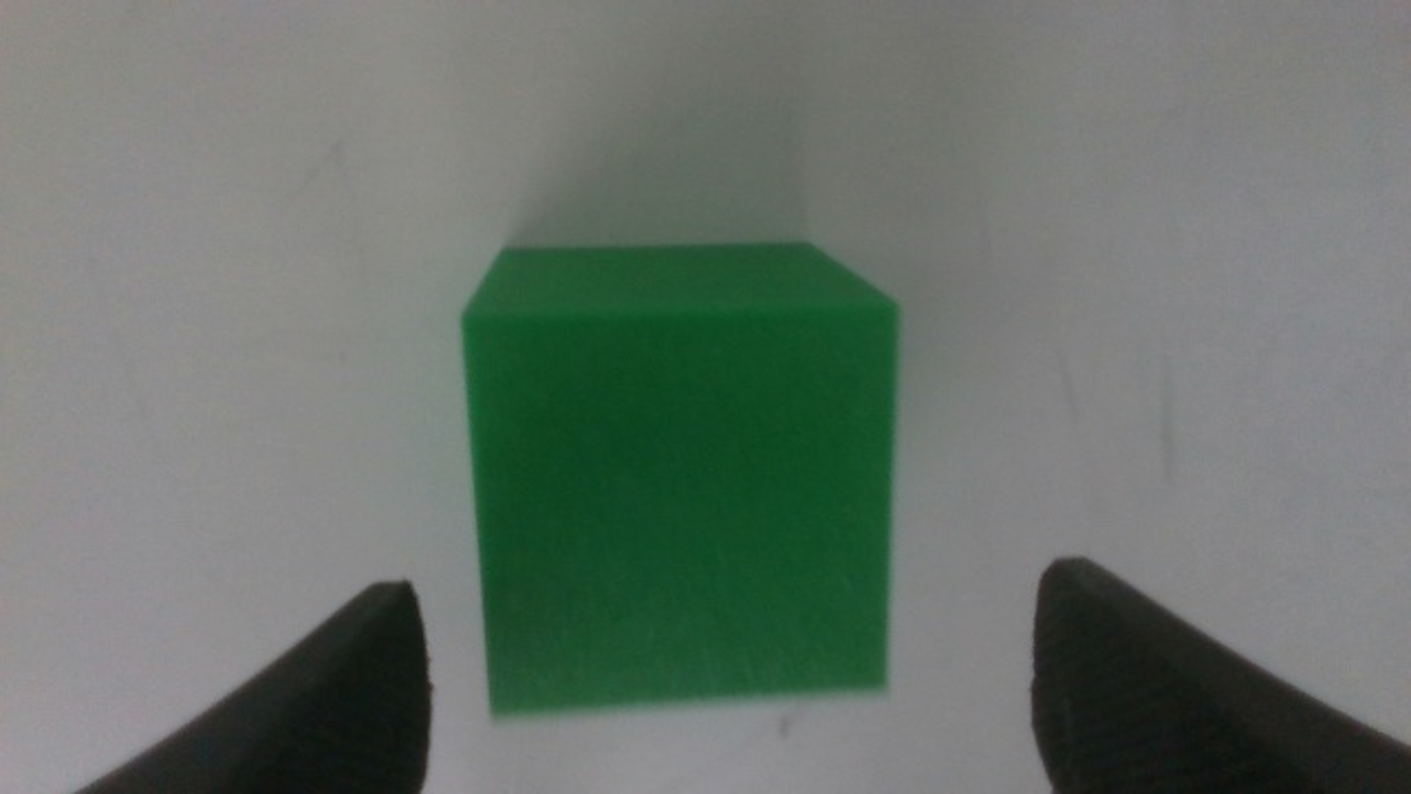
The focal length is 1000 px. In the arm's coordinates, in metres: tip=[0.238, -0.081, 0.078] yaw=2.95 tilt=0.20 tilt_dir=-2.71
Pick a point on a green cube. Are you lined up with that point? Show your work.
Green cube: pixel (677, 477)
Going straight down, the gripper lands at: (739, 656)
Gap right in the picture ≈ -0.007 m
Gap up in the picture ≈ 0.023 m
Picture right, in the arm's axes = (cos(yaw), sin(yaw)) = (cos(2.95), sin(2.95)) = (-0.982, 0.190)
Picture up, in the arm's axes = (-sin(yaw), cos(yaw)) = (-0.190, -0.982)
Move = gap right * picture right + gap up * picture up = -0.007 * (-0.982, 0.190) + 0.023 * (-0.190, -0.982) = (0.003, -0.024) m
Goal = tip + move = (0.238, -0.081) + (0.003, -0.024) = (0.241, -0.105) m
Distance to move = sqrt(0.003^2 + (-0.024)^2) = 0.024 m
Lined up (within 0.02 m)? 0.024 >= 0.02, so no
